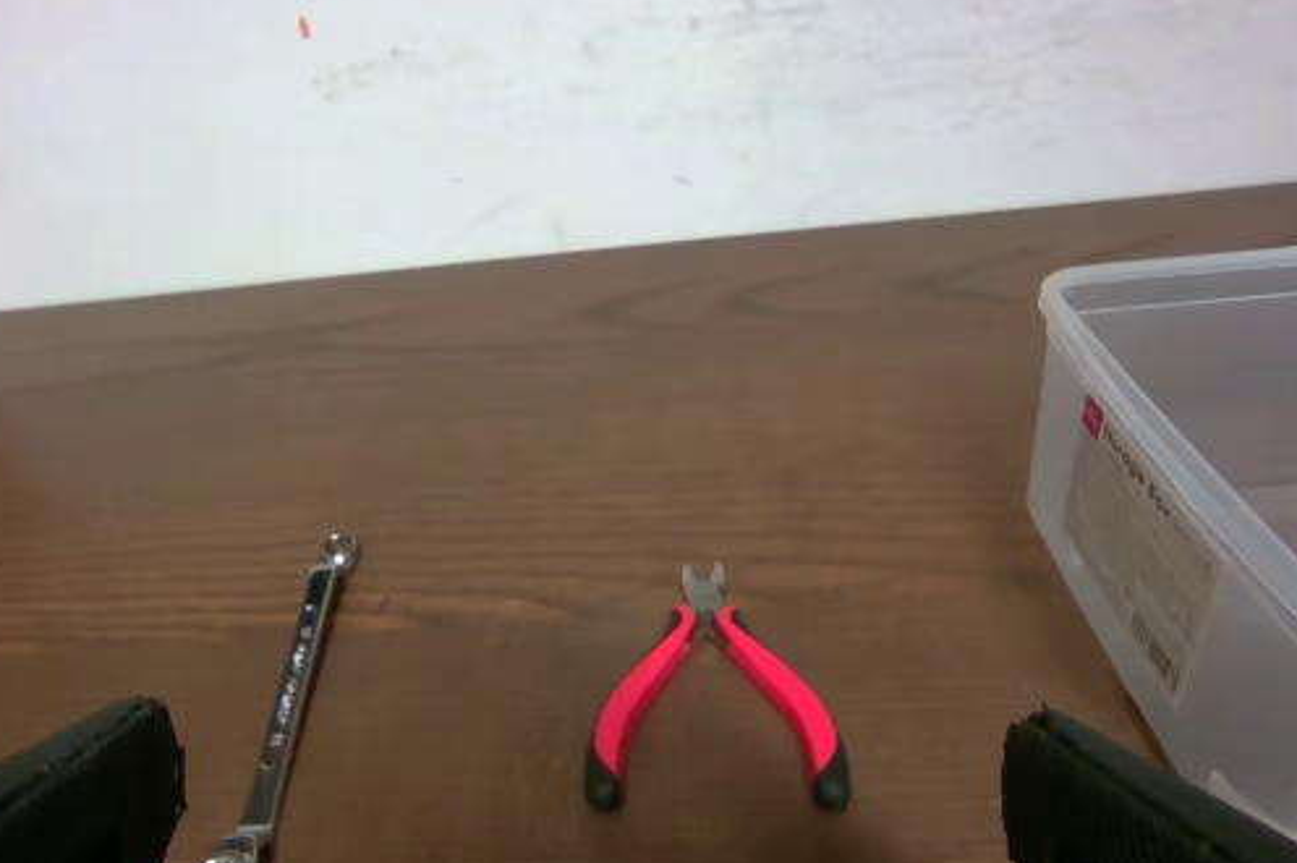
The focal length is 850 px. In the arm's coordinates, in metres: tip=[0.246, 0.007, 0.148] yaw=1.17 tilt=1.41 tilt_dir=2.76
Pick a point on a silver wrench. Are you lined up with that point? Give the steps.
Silver wrench: pixel (288, 712)
Going straight down, the gripper lands: below the picture
Error right in the picture ≈ -0.126 m
Error up in the picture ≈ 0.134 m
Picture right, in the arm's axes = (cos(yaw), sin(yaw)) = (cos(1.17), sin(1.17)) = (0.390, 0.921)
Picture up, in the arm's axes = (-sin(yaw), cos(yaw)) = (-0.921, 0.390)
Move = error right × picture right + error up × picture up = -0.126 × (0.390, 0.921) + 0.134 × (-0.921, 0.390) = (-0.173, -0.064) m
Target = tip + move = (0.246, 0.007) + (-0.173, -0.064) = (0.073, -0.057) m
Length of the move = √((-0.173)² + (-0.064)²) = 0.184 m
Lined up (within 0.02 m)? 0.184 ≥ 0.02, so no
